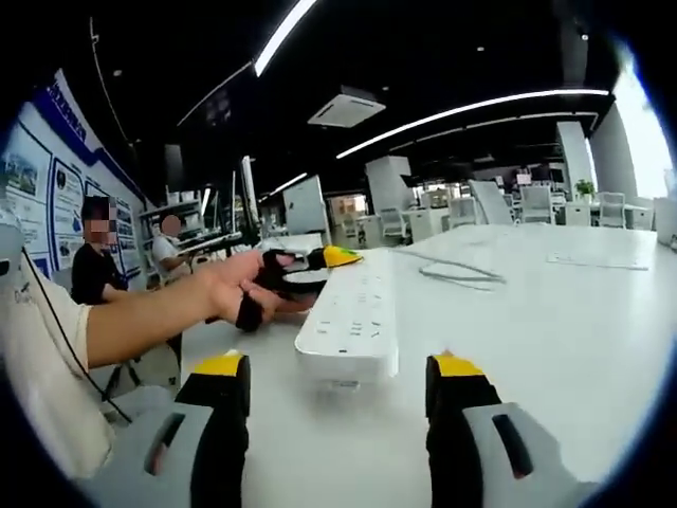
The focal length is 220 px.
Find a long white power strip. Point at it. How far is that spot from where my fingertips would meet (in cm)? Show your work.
Where the fingertips would meet: pixel (356, 348), depth ≈ 12.8 cm
Long white power strip: pixel (346, 339), depth ≈ 11.2 cm
Ahead = object depth − fingertip depth = 11.2 − 12.8 = -1.6 cm
Right of the fingertips ≈ -0.7 cm
Down from the fingertips ≈ -1.2 cm
Total distance = √(ahead² + right² + down²) = √((-1.6)² + (-0.7)² + (-1.2)²) = 2.1 cm
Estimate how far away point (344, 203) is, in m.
5.062
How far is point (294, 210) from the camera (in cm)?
283.0
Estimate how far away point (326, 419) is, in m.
0.126
